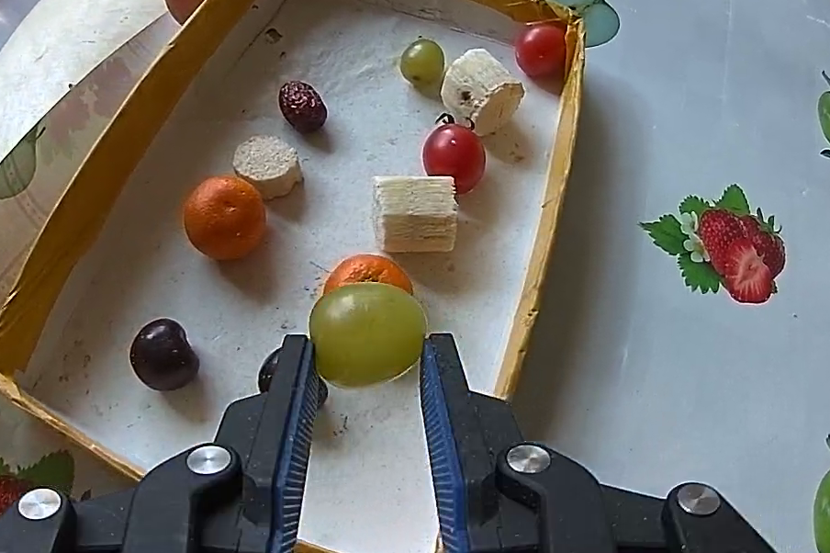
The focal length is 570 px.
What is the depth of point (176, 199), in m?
0.255
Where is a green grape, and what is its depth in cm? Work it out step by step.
Location: (367, 336)
Opposite edges: (357, 283), (380, 383)
Apparent size = √((380 - 357)² + (383 - 283)²) = 103 px
Actual size ≈ 2.3 cm
Depth = focal length × actual size / apparent size = 570 × 2.3 / 103 = 12.7 cm
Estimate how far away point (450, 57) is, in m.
0.312
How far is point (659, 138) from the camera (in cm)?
28.7
